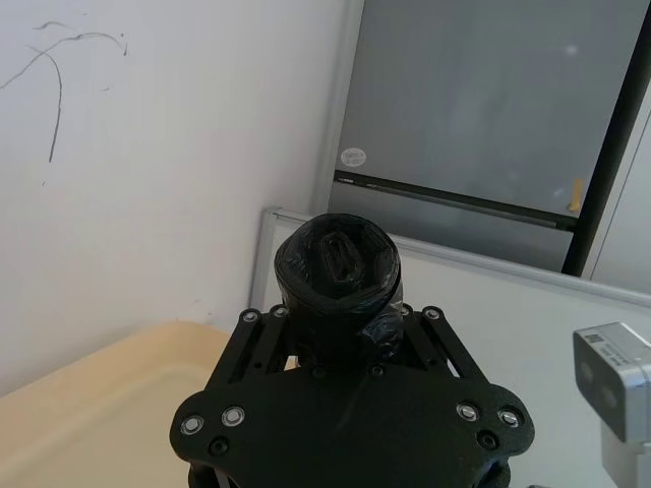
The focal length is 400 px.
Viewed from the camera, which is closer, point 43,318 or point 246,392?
point 246,392

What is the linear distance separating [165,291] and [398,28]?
0.838m

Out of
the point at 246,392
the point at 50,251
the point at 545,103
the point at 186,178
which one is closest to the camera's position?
the point at 246,392

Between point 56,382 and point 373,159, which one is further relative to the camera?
point 373,159

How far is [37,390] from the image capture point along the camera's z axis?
1.443 ft

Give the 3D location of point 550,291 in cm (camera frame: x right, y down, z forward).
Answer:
(44.1, 8.9, 77.4)

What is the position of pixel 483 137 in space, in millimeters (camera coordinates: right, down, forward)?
(407, -274, 1015)

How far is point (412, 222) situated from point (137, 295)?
0.748m

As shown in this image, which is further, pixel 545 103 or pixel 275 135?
pixel 545 103

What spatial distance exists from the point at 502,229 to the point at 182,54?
873 mm

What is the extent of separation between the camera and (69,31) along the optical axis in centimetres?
39.8

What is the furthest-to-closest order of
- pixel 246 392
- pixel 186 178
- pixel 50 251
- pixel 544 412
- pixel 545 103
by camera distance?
1. pixel 545 103
2. pixel 544 412
3. pixel 186 178
4. pixel 50 251
5. pixel 246 392

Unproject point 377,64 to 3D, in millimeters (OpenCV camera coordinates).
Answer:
(139, -468, 1030)

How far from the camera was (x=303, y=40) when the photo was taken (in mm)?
820

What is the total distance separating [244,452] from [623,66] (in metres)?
1.165

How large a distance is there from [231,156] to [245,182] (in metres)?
0.079

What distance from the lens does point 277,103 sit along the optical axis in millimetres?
797

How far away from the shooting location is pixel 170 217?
2.012 ft

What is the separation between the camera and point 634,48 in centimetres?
89.5

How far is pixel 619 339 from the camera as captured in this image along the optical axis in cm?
19.2

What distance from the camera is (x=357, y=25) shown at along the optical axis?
101.9 centimetres

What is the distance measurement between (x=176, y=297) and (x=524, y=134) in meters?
0.890

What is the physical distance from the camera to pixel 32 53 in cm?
37.5
